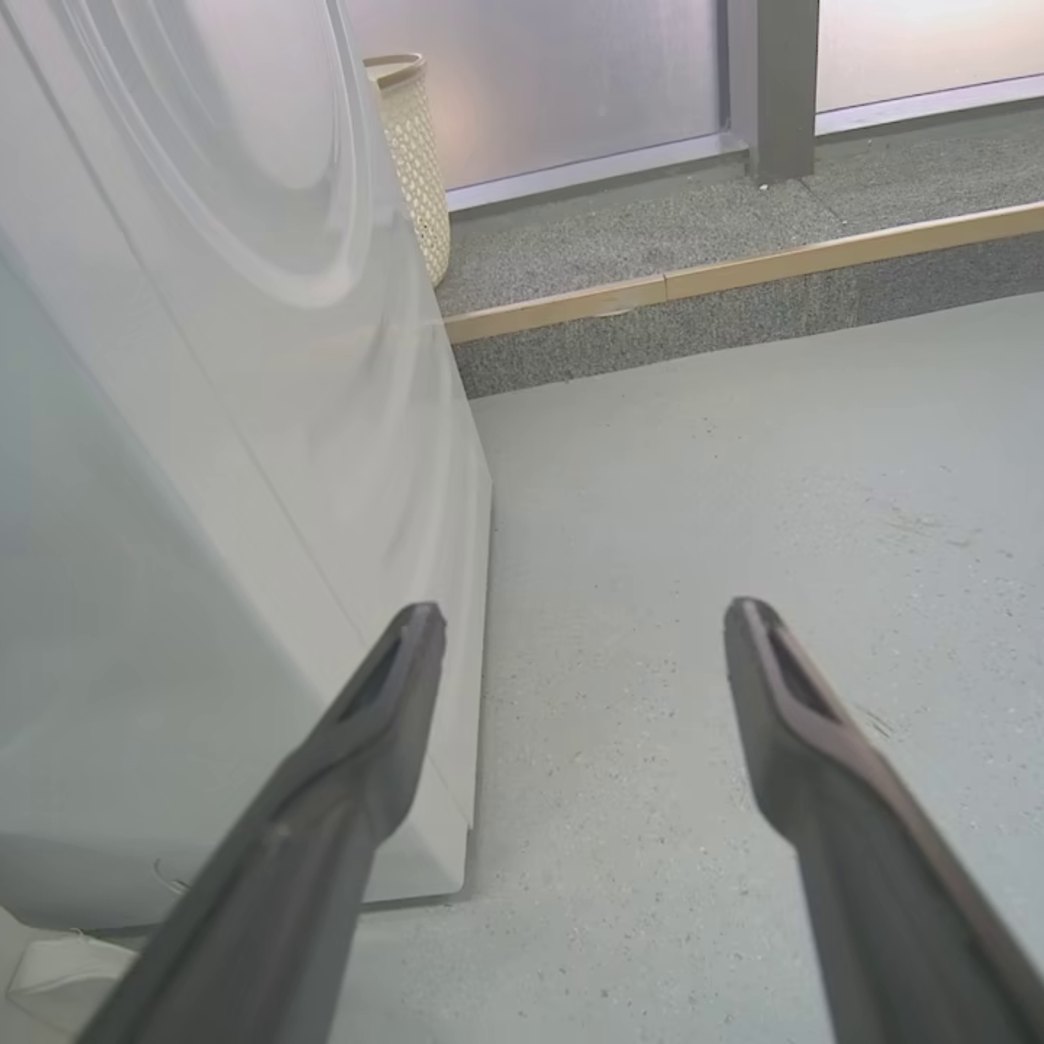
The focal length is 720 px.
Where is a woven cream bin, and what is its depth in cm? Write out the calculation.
Position in the image: (396, 70)
Edge pixels: (392, 55), (449, 246)
Apparent size = sqrt((449 - 392)**2 + (246 - 55)**2) = 199 px
Physical size ~ 21.3 cm
Depth = focal length * physical size / apparent size = 720 * 21.3 / 199 = 77.1 cm
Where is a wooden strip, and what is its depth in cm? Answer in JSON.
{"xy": [609, 299], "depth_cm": 80.7}
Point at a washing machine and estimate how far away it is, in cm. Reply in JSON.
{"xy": [74, 487], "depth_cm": 20.6}
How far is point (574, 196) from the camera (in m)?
0.970
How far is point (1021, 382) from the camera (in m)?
0.727
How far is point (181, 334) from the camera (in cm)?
23.0
